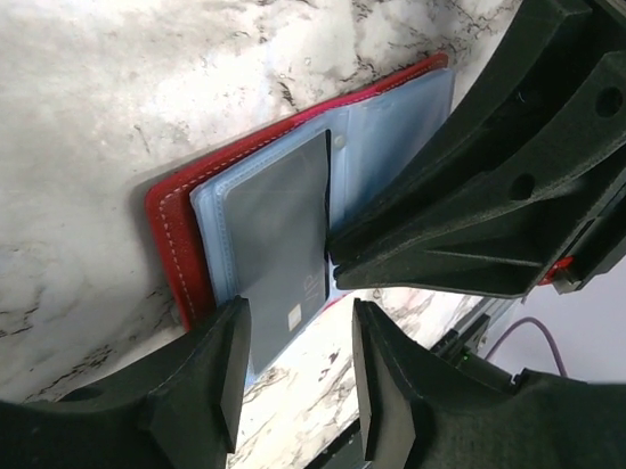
**what is distance between the surface at x=469, y=194 and the surface at x=224, y=278
Roughly is fine.**
3 inches

**what is distance between the surface at x=611, y=93 and the surface at x=192, y=462
Roughly is fine.**
5 inches

**what is distance between the surface at x=123, y=317 and the surface at x=105, y=235
Roughly is fine.**
1 inch

